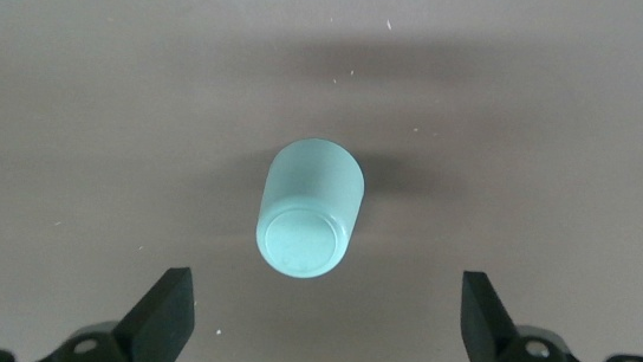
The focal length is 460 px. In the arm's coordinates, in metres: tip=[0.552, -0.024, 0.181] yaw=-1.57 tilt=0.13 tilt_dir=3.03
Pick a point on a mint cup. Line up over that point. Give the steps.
Mint cup: pixel (313, 194)
Where the gripper would land: (348, 133)
Offset right in the image ≈ -0.020 m
Offset up in the image ≈ -0.018 m
Image right, in the arm's axes = (cos(yaw), sin(yaw)) = (cos(-1.57), sin(-1.57)) = (0.001, -1.000)
Image up, in the arm's axes = (-sin(yaw), cos(yaw)) = (1.000, 0.001)
Move = offset right * image right + offset up * image up = -0.020 * (0.001, -1.000) + (-0.018) * (1.000, 0.001) = (-0.018, 0.020) m
Goal = tip + move = (0.552, -0.024) + (-0.018, 0.020) = (0.534, -0.004) m
Distance to move = sqrt((-0.018)^2 + 0.020^2) = 0.027 m
Lined up before the move (within 0.02 m)? 0.027 >= 0.02, so no
